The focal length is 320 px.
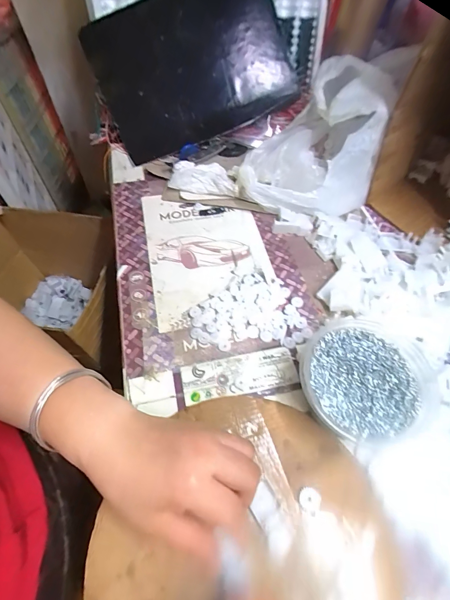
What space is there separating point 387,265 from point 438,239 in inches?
3.97

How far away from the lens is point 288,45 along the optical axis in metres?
0.505

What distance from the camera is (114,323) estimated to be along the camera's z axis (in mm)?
503

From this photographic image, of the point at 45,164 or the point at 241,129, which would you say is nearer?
the point at 241,129

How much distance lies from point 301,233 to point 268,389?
21.0 cm

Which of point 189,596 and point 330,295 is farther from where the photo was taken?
point 330,295

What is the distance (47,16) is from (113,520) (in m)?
1.082

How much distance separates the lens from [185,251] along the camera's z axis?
402 millimetres

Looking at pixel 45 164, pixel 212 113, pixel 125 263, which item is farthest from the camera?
pixel 45 164

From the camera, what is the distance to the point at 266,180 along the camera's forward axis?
414 millimetres

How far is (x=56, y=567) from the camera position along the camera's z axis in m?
0.289

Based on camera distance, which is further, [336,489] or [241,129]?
[241,129]

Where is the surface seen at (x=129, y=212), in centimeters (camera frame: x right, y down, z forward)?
(-12.8, -11.8, 43.3)

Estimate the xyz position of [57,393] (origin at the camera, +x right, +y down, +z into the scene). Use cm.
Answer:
(-13.2, 7.4, 25.4)

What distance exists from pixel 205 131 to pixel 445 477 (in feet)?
1.694

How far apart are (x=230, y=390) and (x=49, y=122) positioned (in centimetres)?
116.6

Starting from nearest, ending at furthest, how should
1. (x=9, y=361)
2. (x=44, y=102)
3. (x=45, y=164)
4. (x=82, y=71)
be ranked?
(x=9, y=361) → (x=82, y=71) → (x=44, y=102) → (x=45, y=164)

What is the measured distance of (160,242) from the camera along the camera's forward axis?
1.329ft

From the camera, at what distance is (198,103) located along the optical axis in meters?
0.496

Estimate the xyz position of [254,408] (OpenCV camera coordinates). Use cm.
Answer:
(2.8, 10.2, 29.9)

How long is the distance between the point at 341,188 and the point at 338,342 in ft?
0.705

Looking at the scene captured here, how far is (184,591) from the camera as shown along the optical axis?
228 mm

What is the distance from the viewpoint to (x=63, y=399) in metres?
0.252
